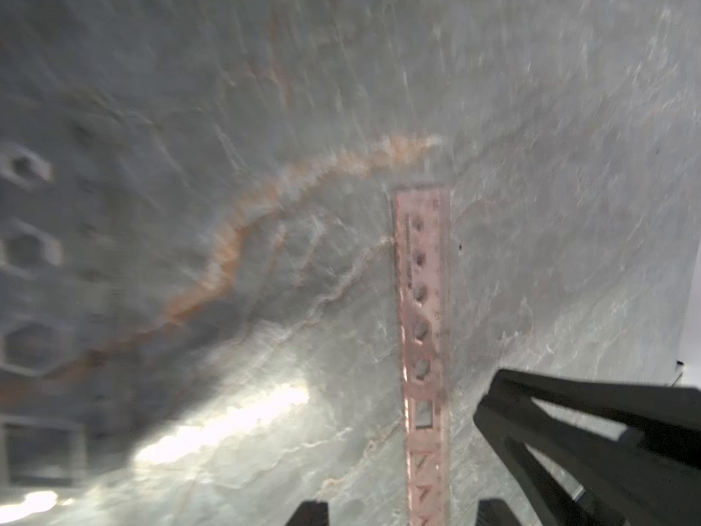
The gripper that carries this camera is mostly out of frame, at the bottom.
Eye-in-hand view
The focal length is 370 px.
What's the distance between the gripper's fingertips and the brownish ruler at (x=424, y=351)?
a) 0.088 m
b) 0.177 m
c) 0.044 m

a)

